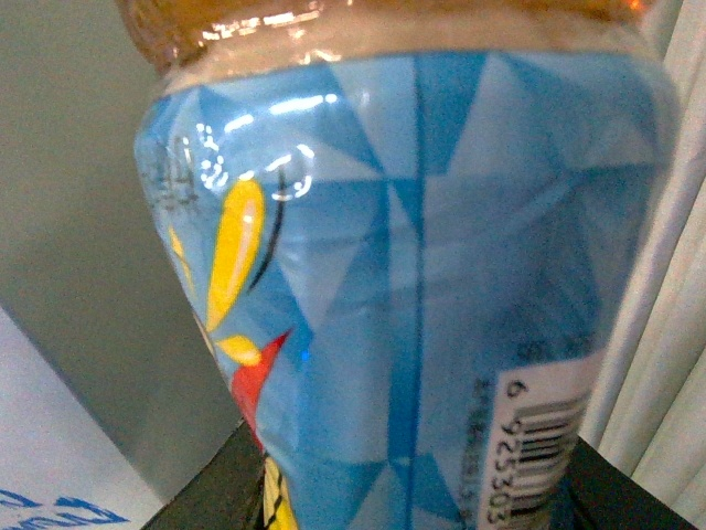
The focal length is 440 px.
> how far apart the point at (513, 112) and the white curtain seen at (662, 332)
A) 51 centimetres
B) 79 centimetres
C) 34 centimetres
C) 34 centimetres
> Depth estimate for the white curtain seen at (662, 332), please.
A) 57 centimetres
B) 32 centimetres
B) 32 centimetres
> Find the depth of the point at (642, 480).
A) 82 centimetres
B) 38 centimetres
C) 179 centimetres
B) 38 centimetres
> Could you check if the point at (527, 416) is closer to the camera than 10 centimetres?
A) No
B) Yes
B) Yes
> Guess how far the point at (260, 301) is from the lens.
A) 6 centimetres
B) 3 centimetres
A) 6 centimetres
